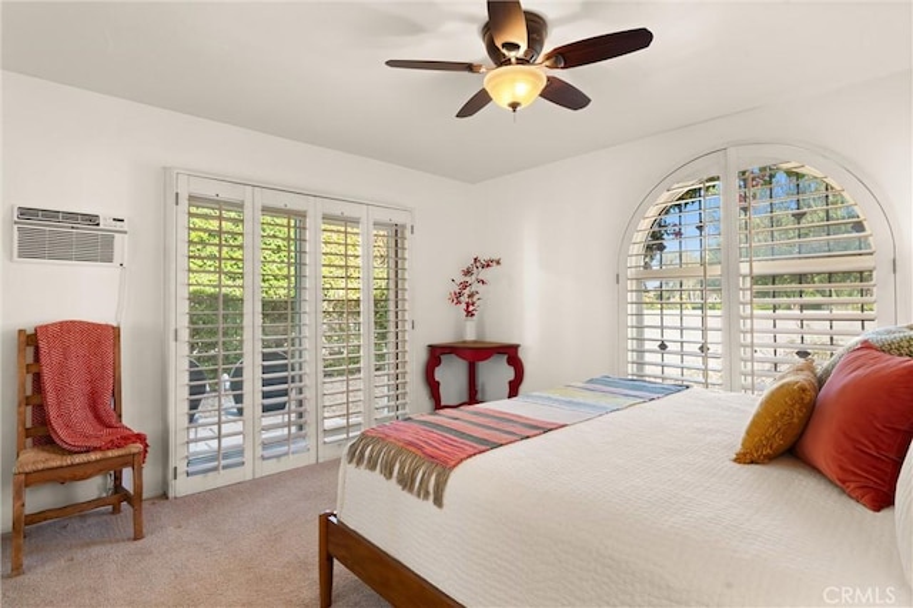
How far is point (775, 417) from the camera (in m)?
1.414
